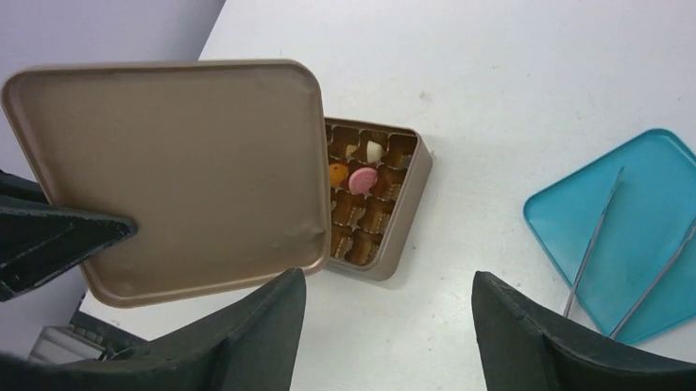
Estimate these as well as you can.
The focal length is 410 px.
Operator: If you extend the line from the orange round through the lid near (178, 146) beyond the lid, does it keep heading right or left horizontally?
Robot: left
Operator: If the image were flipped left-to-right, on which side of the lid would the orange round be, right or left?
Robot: left
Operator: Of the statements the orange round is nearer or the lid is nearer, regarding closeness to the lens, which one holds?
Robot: the lid is nearer
